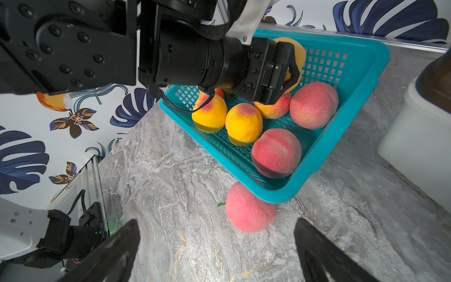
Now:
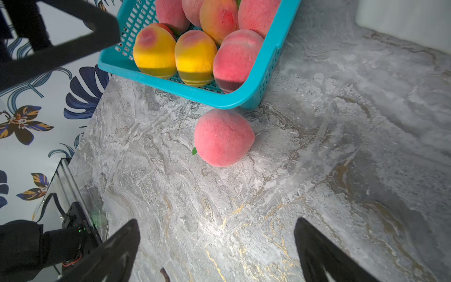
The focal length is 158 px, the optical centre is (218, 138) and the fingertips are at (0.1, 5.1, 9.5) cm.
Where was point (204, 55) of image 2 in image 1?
[249, 131]
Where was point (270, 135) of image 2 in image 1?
[288, 215]
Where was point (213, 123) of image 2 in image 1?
[247, 198]
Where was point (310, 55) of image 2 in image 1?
[335, 160]
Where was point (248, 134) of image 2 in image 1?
[272, 214]
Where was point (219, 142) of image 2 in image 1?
[248, 216]
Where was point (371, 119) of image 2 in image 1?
[378, 239]
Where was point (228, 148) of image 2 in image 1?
[253, 222]
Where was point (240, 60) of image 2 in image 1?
[271, 162]
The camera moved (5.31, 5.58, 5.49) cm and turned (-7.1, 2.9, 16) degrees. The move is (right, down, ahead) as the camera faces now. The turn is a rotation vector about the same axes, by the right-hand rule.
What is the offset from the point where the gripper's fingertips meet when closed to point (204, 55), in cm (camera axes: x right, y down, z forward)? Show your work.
Match in image 1: (249, 131)
Lens distortion: small, but non-square pixels can throw off triangulation
Depth by eye ≈ 23.7 cm
Right of the camera ≈ -2.1 cm
Down from the camera ≈ -11.5 cm
Offset = (right, down, depth) - fingertips = (-2.1, -11.5, 23.7) - (0.1, 5.1, 9.5) = (-2.2, -16.6, 14.2) cm
Between the fingers? no
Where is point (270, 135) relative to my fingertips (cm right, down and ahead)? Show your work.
Match in image 1: (288, 215)
Lens distortion: small, but non-square pixels can throw off triangulation
Depth by eye ≈ 22.3 cm
Right of the camera = (x - centre x) · depth / focal length = (270 - 218) · 22.3 / 158 = 7.3 cm
Down from the camera = (y - centre y) · depth / focal length = (135 - 138) · 22.3 / 158 = -0.4 cm
Offset = (right, down, depth) - fingertips = (7.3, -0.4, 22.3) - (0.1, 5.1, 9.5) = (7.2, -5.5, 12.8) cm
Between the fingers? no
